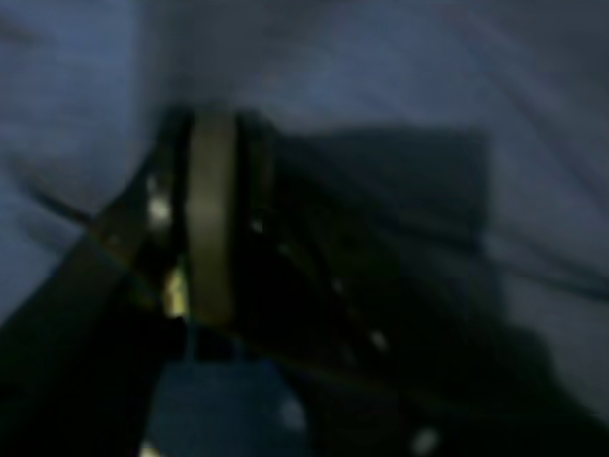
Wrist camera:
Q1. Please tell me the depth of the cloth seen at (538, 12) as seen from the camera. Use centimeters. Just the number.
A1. 10

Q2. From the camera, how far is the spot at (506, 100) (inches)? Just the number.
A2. 4

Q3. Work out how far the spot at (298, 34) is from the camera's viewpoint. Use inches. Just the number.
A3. 4

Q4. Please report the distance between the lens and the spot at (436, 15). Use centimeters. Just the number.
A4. 10

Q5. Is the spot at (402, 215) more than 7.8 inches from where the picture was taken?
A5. No.

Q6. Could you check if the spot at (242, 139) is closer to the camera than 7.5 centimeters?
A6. No.

